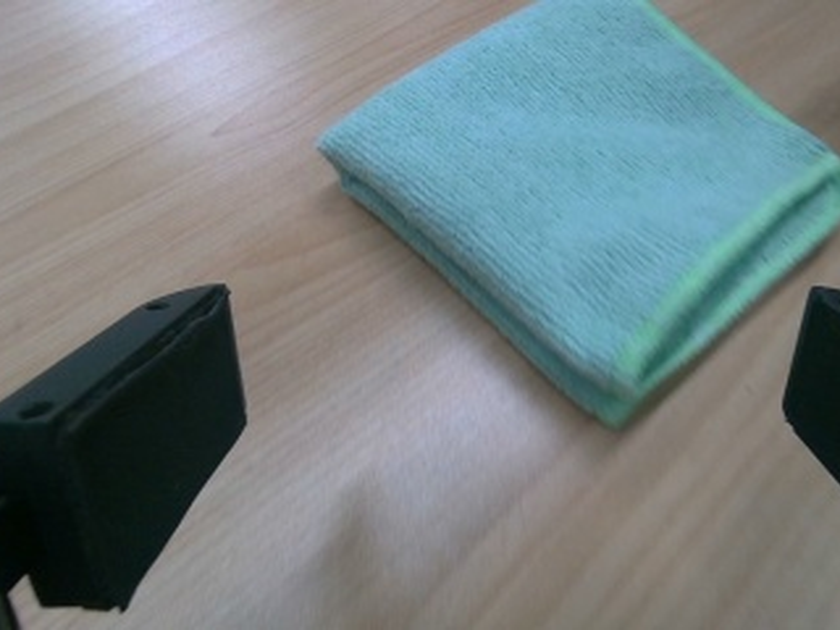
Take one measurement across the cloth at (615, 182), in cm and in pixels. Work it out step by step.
Actual size ≈ 11.9 cm
Edges: (465, 43), (749, 305)
Apparent size = √((749 − 465)² + (305 − 43)²) = 386 px
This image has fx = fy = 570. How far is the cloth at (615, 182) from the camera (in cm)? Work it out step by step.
Distance = focal length × actual size / apparent size = 570 × 11.9 / 386 = 17.6 cm
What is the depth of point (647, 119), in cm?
17.9
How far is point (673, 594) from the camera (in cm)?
13.3
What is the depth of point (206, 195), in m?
0.186
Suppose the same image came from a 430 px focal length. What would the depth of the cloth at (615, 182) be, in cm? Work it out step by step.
Distance = focal length × actual size / apparent size = 430 × 11.9 / 386 = 13.3 cm
